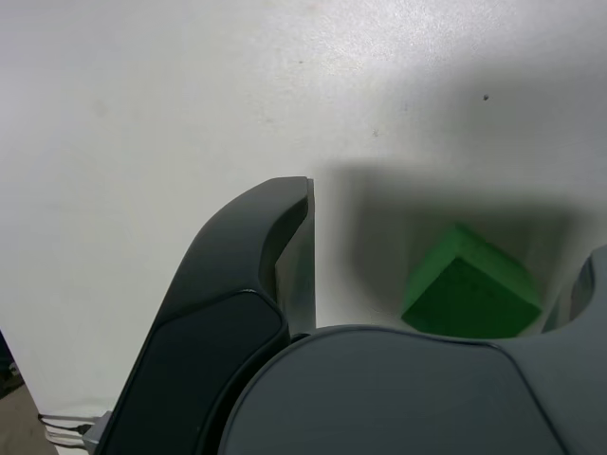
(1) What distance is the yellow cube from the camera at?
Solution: This photo doesn't show any yellow cube.
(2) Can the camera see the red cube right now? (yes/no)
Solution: no
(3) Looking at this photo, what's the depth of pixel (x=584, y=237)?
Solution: roughly 15.9 cm
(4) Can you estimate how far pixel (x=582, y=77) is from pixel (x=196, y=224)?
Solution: roughly 20.4 cm
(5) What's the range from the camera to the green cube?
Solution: roughly 14.7 cm
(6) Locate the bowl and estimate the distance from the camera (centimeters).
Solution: This image doesn't seem to have a bowl in it.
